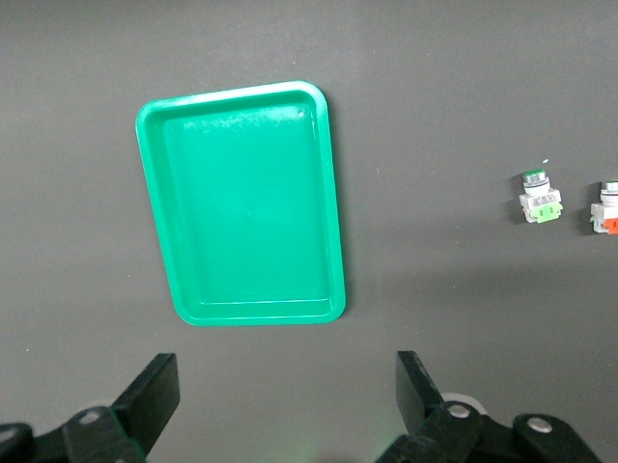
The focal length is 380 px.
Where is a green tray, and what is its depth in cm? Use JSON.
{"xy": [246, 203], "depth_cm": 54.0}
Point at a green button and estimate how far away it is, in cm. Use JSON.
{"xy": [539, 196], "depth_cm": 45.3}
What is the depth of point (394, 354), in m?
0.571
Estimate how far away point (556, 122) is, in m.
0.453
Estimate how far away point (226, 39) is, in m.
0.485
